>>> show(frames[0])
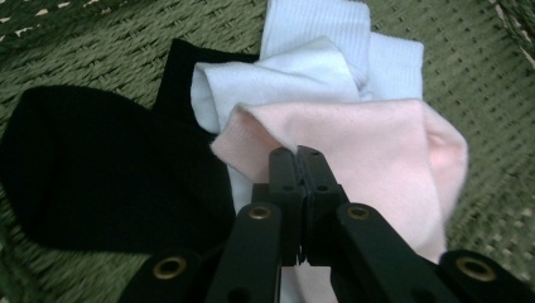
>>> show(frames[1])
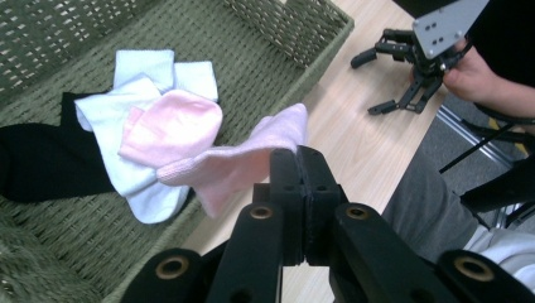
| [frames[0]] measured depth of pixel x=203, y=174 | 13.5 cm |
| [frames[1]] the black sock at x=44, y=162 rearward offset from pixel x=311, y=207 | 20.0 cm |
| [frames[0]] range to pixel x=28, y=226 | 12.4 cm |
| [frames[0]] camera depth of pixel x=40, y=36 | 14.9 cm |
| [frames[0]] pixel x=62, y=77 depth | 14.9 cm |
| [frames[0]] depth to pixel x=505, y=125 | 21.9 cm |
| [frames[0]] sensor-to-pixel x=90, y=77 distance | 15.2 cm |
